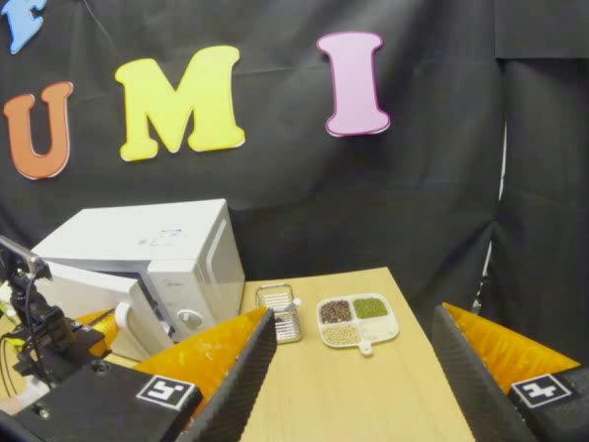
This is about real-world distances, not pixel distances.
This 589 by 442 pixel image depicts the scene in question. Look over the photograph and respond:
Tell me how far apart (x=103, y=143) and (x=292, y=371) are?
0.767m

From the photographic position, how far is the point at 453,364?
0.103 metres

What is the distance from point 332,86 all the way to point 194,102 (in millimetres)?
350

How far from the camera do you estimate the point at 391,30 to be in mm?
613

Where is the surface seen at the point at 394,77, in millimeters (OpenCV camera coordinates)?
(238, -398, 674)

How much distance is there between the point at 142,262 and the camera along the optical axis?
1.566 ft

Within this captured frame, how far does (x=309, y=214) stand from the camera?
2.768 ft

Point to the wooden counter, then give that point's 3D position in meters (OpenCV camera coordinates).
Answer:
(340, 419), at (0.055, 0.360, 0.406)

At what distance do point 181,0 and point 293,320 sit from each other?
903 millimetres

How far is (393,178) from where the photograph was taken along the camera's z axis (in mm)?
801

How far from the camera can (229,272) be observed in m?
0.673

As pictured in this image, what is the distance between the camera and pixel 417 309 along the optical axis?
101.3 centimetres

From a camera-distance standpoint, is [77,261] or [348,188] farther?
[348,188]

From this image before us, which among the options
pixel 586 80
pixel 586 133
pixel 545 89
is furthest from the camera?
pixel 545 89

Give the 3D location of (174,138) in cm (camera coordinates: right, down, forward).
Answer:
(-31.8, -23.2, 75.6)

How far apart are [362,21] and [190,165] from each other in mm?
605

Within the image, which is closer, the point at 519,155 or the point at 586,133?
the point at 586,133

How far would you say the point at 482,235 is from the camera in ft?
2.880
